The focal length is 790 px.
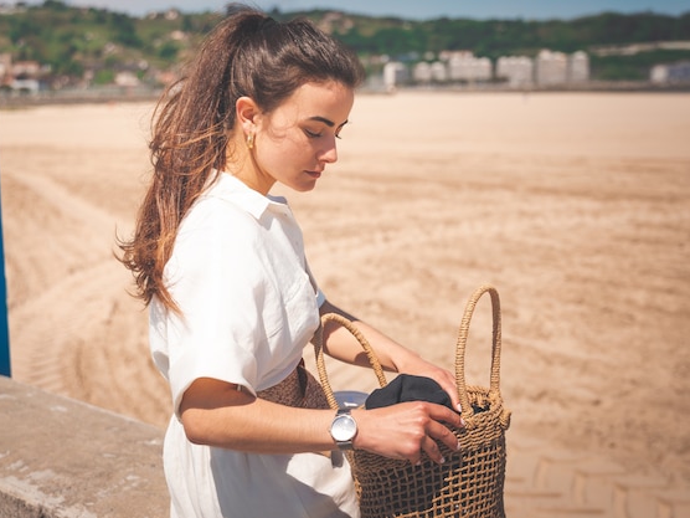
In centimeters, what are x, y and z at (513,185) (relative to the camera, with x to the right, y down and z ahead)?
(276, -120, 1297)

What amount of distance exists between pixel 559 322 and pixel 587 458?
2.40m

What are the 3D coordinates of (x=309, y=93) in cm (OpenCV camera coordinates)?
(-7, -31, 150)

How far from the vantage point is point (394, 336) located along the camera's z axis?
241 inches

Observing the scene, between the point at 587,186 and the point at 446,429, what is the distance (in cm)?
1193

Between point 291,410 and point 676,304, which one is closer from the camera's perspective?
point 291,410

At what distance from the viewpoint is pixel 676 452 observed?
4.09m

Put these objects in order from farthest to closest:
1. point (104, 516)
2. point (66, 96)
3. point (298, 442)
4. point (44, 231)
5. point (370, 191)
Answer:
1. point (66, 96)
2. point (370, 191)
3. point (44, 231)
4. point (104, 516)
5. point (298, 442)

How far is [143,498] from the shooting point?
90.2 inches

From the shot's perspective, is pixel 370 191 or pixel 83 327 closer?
pixel 83 327

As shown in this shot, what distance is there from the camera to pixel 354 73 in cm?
154

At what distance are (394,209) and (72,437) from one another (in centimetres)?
870

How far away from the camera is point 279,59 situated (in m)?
1.48

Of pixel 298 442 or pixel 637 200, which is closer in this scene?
pixel 298 442

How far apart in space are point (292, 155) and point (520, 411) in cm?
348

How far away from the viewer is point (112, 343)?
6.04 meters

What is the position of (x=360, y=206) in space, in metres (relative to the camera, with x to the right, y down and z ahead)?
(0.22, -0.75, 11.36)

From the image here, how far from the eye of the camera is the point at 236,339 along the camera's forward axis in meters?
1.33

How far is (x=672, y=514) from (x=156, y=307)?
2792 mm

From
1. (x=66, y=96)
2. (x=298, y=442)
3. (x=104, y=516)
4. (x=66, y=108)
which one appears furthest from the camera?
(x=66, y=96)

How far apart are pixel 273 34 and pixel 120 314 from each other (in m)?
5.60

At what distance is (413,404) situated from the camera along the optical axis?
54.9 inches

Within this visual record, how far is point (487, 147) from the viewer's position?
19.6 metres
